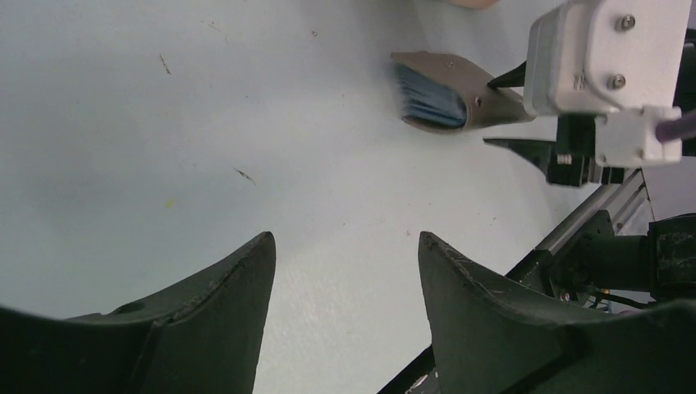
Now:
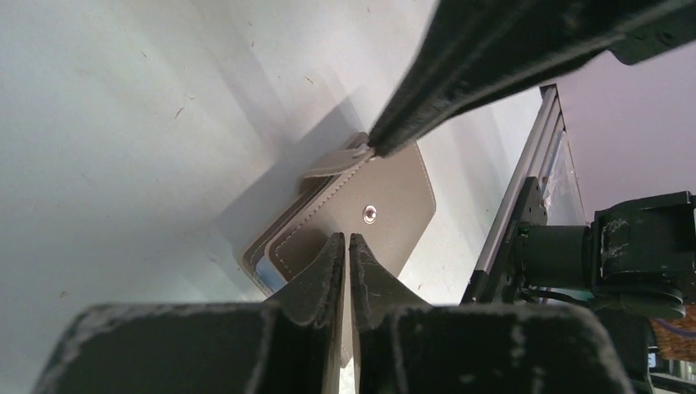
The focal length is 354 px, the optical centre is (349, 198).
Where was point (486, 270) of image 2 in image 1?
[550, 251]
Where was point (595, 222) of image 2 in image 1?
[650, 231]
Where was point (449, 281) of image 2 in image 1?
[517, 234]
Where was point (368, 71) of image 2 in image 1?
hidden
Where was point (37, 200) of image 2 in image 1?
[345, 59]
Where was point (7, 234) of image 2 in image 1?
[335, 65]
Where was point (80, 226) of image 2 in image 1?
[353, 75]
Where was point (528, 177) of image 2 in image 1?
[599, 210]
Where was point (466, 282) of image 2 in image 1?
[532, 247]
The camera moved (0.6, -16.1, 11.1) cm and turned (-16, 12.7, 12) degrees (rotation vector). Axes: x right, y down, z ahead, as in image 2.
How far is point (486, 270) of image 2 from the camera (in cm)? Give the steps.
In image 1: (550, 251)
Lens distortion: small
Corrected for the turn = (550, 251) rotated by (16, -12.7, -12) degrees = (454, 120)
Parallax in y = 120 - 270 = -150 px
Pixels from centre = 120 - 198 = -78 px
Depth = (focal length · move down - pixels from centre · move ahead) / parallax = (354 · (-16.1) - (-78) · 11.1) / (-150) = (-5699.4 - (-865.8)) / (-150) = -4833.6 / (-150) = 32.2 cm
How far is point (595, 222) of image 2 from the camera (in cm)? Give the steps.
In image 1: (650, 231)
Lens distortion: small
Corrected for the turn = (650, 231) rotated by (16, -12.7, -12) degrees = (533, 85)
Parallax in y = 85 - 222 = -137 px
Pixels from centre = 85 - 198 = -113 px
Depth = (focal length · move down - pixels from centre · move ahead) / parallax = (354 · (-16.1) - (-113) · 11.1) / (-137) = (-5699.4 - (-1254.3)) / (-137) = -4445.1 / (-137) = 32.4 cm
